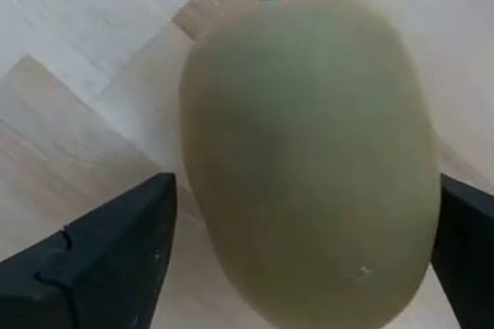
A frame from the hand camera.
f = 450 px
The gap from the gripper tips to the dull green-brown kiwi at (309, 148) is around 3 cm.
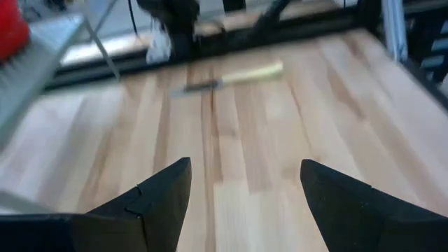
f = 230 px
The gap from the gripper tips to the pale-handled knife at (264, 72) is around 32 cm.
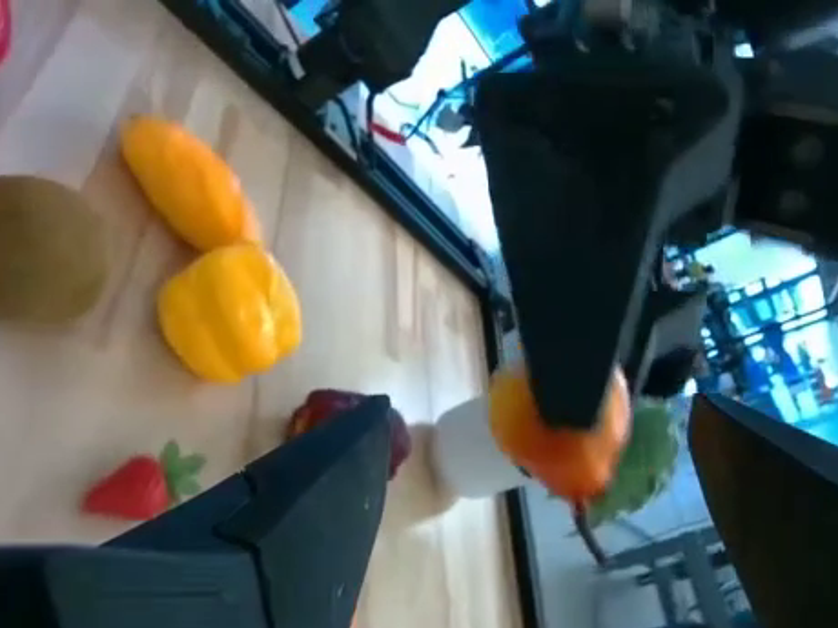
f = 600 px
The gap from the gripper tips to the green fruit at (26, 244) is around 28 cm.
